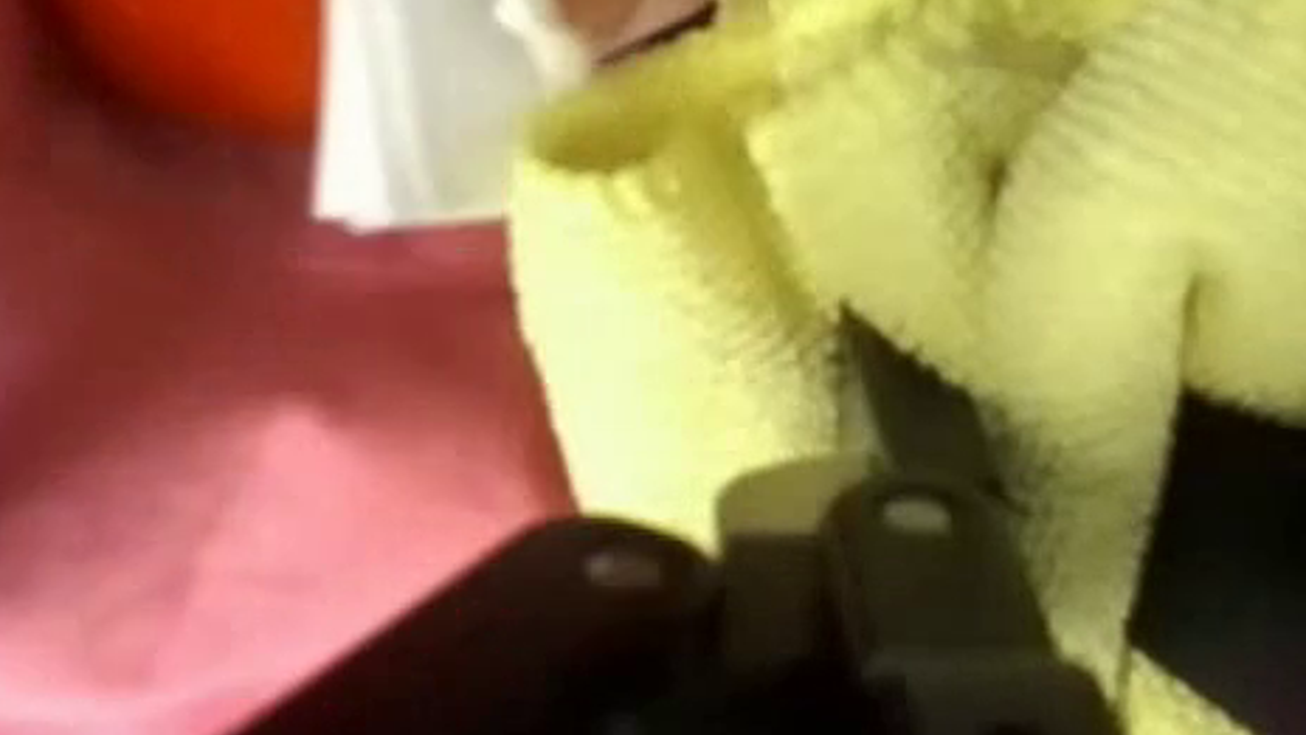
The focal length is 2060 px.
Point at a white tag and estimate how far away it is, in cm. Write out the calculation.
Position in the image: (454, 54)
Opposite edges: (326, 43), (585, 46)
Span in the image = √((585 − 326)² + (46 − 43)²) = 259 px
True span ≈ 2.1 cm
Distance = focal length × true span / span in the image = 2060 × 2.1 / 259 = 16.7 cm
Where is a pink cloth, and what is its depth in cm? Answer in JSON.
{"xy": [105, 426], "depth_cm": 17.2}
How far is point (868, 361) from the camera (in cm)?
15.2
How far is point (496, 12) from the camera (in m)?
0.164
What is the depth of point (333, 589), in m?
0.165
